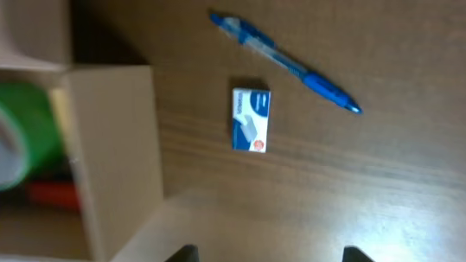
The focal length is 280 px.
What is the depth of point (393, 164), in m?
0.26
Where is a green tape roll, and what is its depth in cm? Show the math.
Position in the image: (28, 137)
Opposite edges: (30, 84), (30, 175)
Size in the image = 175 − 84 = 91 px
True size ≈ 7.7 cm
Depth = focal length × true size / size in the image = 280 × 7.7 / 91 = 23.7 cm
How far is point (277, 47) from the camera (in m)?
0.23
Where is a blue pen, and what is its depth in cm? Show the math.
Position in the image: (238, 28)
Opposite edges: (221, 16), (355, 113)
Size in the image = √((355 − 221)² + (113 − 16)²) = 165 px
True size ≈ 13.5 cm
Depth = focal length × true size / size in the image = 280 × 13.5 / 165 = 22.9 cm
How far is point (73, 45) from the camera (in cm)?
24.2
